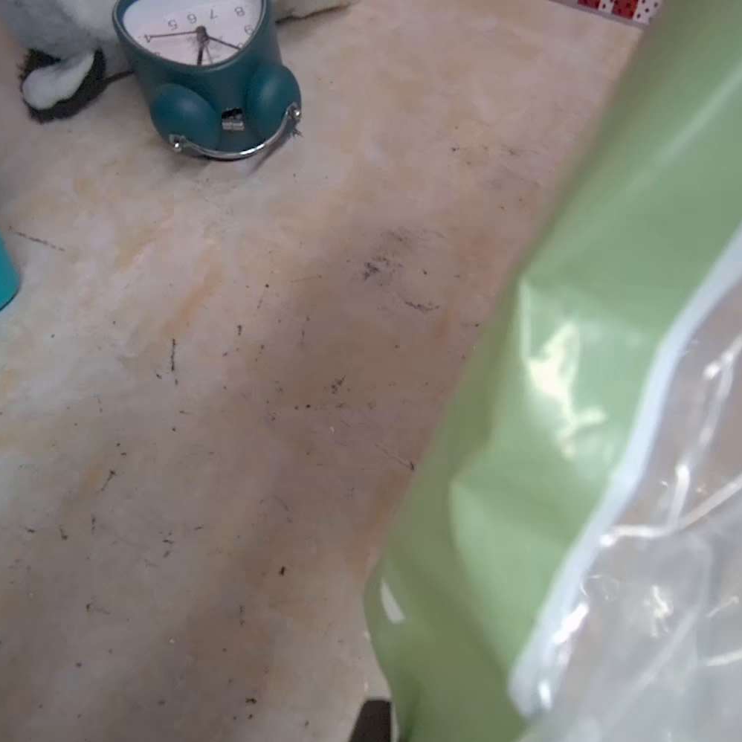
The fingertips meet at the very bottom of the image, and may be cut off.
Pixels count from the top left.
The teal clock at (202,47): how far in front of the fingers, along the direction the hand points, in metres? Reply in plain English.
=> Depth-wise, along the approach, the teal clock at (202,47) lies in front of the fingers by 0.274 metres.
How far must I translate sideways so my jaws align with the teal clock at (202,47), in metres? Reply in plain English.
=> Seen from the wrist camera, the teal clock at (202,47) is offset from the fingertips by 0.106 metres left.
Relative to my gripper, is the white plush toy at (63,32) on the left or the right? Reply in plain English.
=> Relative to my fingers, the white plush toy at (63,32) is on my left.
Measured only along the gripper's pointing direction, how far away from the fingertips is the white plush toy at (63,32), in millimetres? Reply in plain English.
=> Ignoring sideways offset, the white plush toy at (63,32) is ahead of the fingertips along the gripper's pointing direction by 302 millimetres.
